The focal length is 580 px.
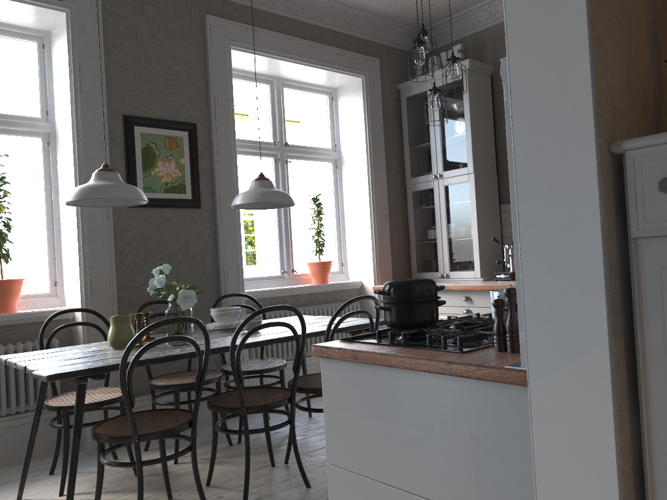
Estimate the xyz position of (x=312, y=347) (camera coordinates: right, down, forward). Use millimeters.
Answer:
(-138, 298, 1755)

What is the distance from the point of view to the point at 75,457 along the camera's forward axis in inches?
94.0

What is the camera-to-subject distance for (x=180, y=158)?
4082 mm

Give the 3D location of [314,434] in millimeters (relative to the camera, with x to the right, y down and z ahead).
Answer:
(-279, 1183, 3696)

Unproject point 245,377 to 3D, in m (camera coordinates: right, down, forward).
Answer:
(-0.78, 0.89, 4.02)

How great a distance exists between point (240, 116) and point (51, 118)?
5.24 m

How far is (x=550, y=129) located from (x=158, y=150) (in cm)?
340

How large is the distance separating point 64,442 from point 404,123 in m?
3.90

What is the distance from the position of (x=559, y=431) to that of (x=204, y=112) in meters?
3.73

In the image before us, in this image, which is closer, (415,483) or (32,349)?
(415,483)

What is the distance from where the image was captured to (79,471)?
3.27 metres

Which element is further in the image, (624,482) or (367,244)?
(367,244)

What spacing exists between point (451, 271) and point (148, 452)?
9.41 ft

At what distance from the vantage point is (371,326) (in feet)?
10.4

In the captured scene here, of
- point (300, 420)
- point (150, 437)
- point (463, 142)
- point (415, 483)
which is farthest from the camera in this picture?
point (463, 142)

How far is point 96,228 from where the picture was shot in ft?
12.0

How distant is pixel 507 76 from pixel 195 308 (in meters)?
3.34

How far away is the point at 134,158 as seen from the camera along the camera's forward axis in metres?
3.86

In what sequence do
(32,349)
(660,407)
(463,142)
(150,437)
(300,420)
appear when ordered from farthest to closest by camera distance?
(463,142) → (300,420) → (32,349) → (150,437) → (660,407)

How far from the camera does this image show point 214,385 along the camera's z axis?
4128 millimetres

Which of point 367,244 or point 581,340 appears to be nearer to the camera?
point 581,340

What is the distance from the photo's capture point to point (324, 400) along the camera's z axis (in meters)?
1.74

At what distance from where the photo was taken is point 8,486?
3.10m
